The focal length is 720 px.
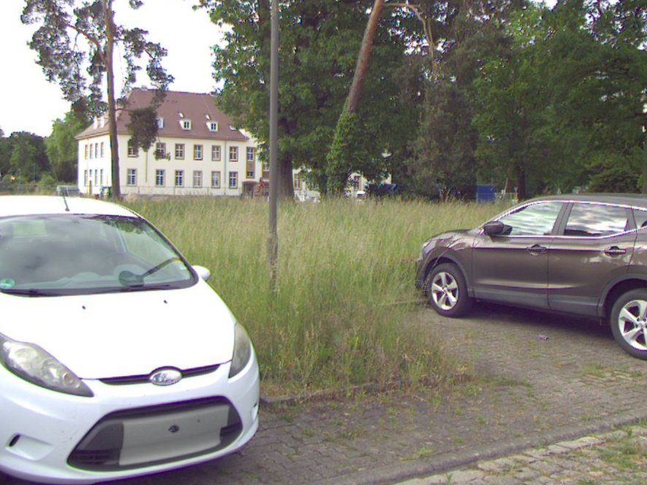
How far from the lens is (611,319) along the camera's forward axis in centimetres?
771

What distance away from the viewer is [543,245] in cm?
828

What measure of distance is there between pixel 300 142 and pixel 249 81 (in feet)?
14.4

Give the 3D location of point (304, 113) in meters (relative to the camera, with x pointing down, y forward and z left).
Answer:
(-6.18, 35.24, 0.96)

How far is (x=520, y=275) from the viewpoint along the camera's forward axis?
8561 millimetres

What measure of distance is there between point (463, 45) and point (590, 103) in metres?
11.6

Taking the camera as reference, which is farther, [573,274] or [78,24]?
[78,24]

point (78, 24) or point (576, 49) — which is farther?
point (78, 24)

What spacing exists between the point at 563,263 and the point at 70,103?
44.1 metres

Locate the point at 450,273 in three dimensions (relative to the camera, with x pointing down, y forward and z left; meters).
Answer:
(0.36, 9.47, -1.62)

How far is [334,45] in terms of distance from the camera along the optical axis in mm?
32794

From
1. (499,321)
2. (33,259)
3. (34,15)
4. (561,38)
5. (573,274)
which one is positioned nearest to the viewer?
(33,259)

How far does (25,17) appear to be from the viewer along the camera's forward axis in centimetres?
4482

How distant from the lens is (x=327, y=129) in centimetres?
3396

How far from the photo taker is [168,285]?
450 centimetres

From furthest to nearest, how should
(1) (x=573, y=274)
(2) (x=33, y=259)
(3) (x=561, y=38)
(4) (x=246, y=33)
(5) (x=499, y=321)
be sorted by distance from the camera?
(3) (x=561, y=38) > (4) (x=246, y=33) > (5) (x=499, y=321) > (1) (x=573, y=274) > (2) (x=33, y=259)

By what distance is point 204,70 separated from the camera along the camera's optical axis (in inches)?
1455

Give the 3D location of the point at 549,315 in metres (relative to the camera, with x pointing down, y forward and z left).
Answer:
(0.87, 9.52, -2.85)

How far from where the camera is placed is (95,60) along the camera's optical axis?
48.0m

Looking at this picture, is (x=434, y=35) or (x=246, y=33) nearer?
(x=246, y=33)

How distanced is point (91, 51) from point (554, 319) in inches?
1749

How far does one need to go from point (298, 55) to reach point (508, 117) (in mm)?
32779

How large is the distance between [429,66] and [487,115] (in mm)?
33880
